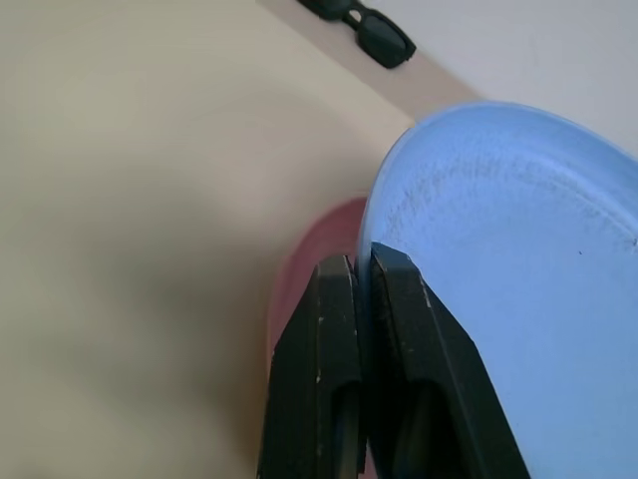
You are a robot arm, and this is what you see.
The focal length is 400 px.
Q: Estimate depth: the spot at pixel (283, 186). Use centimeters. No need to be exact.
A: 23 cm
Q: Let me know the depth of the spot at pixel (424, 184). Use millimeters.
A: 140 mm
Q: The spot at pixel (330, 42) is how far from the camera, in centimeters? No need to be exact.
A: 40 cm
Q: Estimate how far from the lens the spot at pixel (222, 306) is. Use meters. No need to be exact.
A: 0.17 m
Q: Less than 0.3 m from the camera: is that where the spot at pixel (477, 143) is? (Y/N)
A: Y
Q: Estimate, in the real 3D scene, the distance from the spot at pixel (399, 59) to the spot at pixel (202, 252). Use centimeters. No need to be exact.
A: 36 cm
